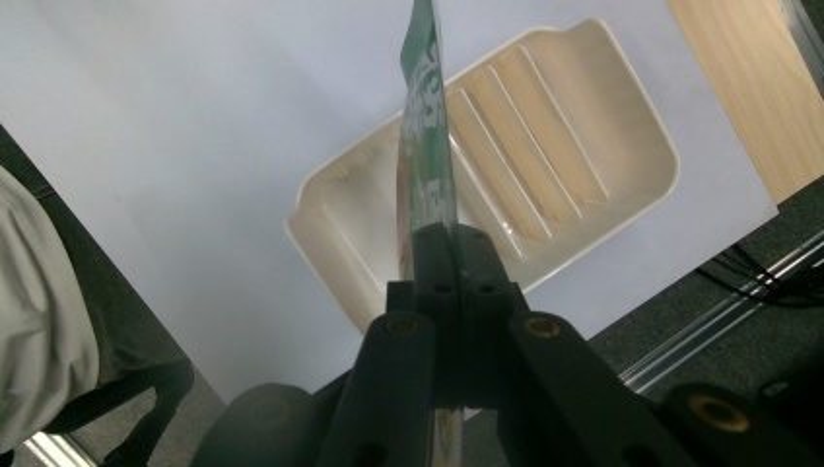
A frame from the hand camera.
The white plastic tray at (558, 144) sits 307 mm from the camera.
